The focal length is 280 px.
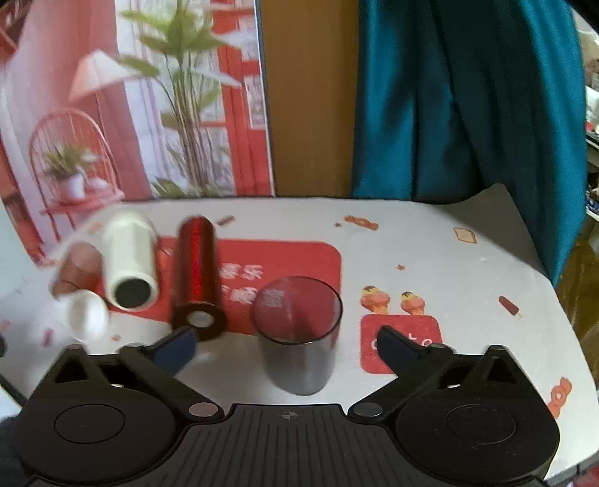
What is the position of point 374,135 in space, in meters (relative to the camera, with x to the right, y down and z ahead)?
(0.154, -0.220, 0.436)

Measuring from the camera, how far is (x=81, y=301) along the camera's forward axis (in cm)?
27.5

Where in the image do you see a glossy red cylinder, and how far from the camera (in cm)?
(197,277), 30.0 cm

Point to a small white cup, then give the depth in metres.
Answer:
(88,317), 0.284 metres

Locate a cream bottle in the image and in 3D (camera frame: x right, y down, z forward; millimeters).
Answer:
[129,262], at (-191, 2, 303)

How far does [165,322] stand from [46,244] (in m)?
1.088

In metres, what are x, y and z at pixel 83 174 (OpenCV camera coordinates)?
(-0.685, -0.292, 0.726)

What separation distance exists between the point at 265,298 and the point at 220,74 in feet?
2.105

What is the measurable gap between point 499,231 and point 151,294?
56.7 centimetres

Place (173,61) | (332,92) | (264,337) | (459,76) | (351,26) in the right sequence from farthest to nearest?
(173,61) → (332,92) → (351,26) → (459,76) → (264,337)

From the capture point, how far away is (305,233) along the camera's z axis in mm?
444

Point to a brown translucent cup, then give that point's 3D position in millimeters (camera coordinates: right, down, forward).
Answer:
(77, 270), at (-309, 13, 328)

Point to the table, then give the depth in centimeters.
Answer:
(468, 285), 32.2 centimeters

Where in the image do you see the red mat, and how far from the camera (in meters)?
[300,262], 0.388 meters

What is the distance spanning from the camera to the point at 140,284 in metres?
0.310

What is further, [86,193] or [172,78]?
[86,193]

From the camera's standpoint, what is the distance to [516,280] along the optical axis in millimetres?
314

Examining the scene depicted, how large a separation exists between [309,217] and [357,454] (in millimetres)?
453

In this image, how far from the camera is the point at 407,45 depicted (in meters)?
0.305

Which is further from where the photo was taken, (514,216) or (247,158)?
(247,158)

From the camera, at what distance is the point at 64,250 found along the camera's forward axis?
0.477m

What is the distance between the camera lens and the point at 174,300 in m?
0.284

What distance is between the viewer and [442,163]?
42.5 centimetres
